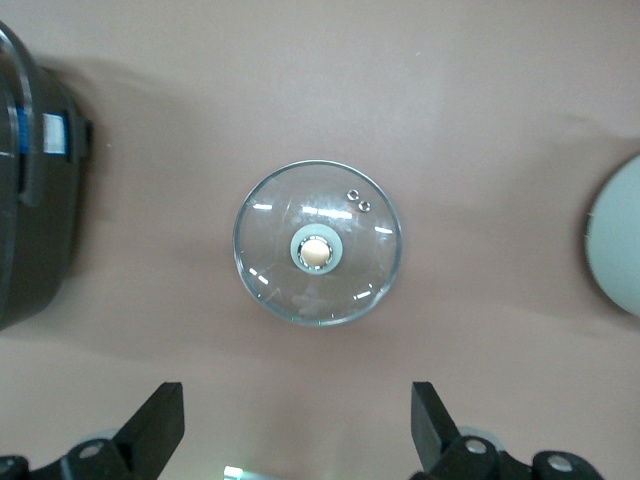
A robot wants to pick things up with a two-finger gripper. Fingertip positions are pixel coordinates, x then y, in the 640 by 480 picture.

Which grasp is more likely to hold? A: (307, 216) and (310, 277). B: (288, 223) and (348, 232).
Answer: A

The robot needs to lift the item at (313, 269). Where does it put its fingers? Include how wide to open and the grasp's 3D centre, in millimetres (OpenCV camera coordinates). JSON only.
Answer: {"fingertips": [[284, 239], [348, 254]], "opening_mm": 90, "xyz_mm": [-8, 4, 533]}

